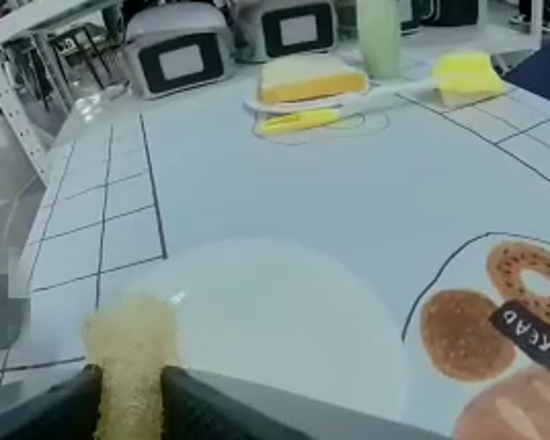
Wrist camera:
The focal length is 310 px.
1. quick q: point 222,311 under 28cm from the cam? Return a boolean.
True
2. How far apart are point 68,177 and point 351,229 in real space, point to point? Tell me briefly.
The estimated distance from point 351,229 to point 68,177 is 32.3cm.
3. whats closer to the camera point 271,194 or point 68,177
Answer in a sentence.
Of the two, point 271,194 and point 68,177, the one nearest the camera is point 271,194.
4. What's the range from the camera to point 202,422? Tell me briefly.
Looking through the camera, point 202,422 is about 7.7cm away.
